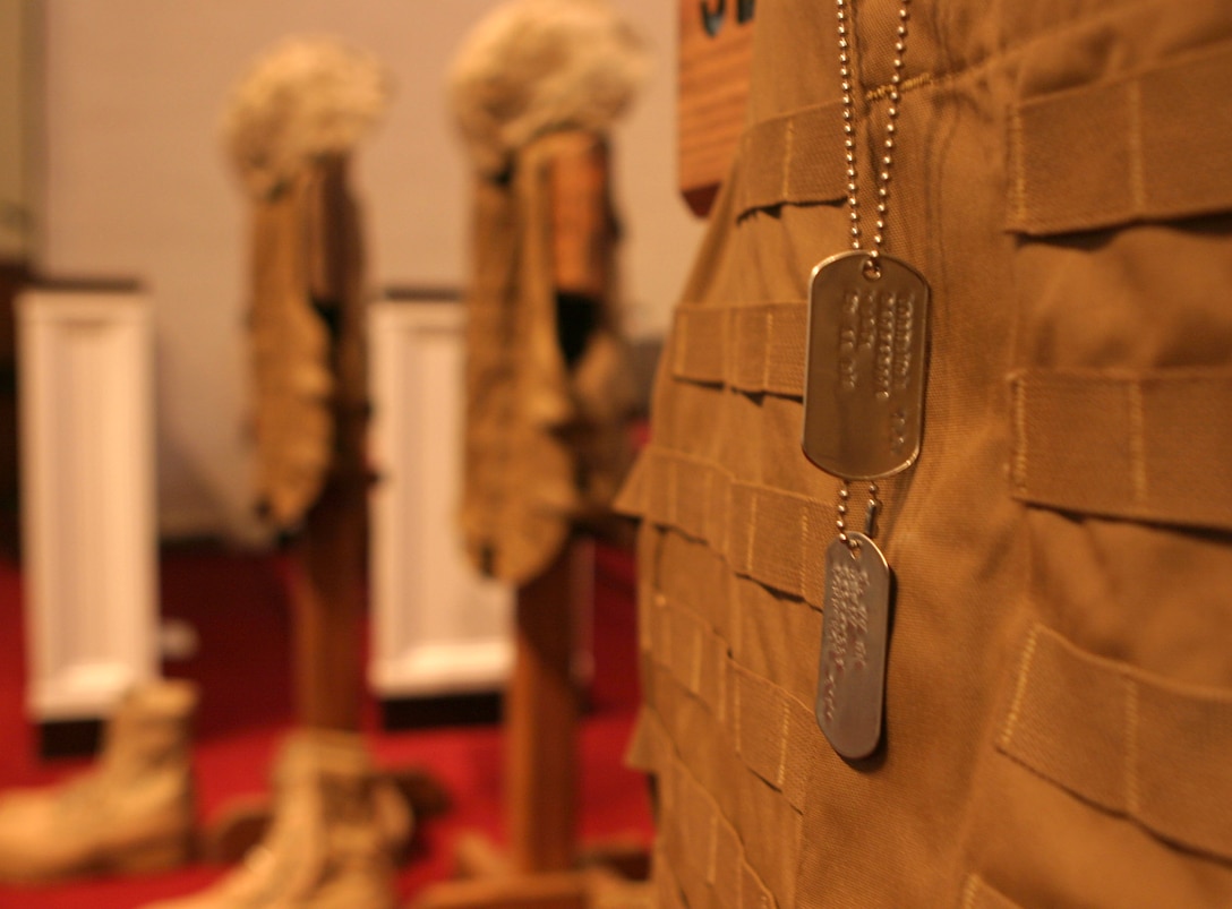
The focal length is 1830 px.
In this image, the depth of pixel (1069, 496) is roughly 37.5cm.
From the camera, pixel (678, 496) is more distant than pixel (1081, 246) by 11.6cm.
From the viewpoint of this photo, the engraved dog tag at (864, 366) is 41.0cm away.
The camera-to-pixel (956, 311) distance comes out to 40.4cm.
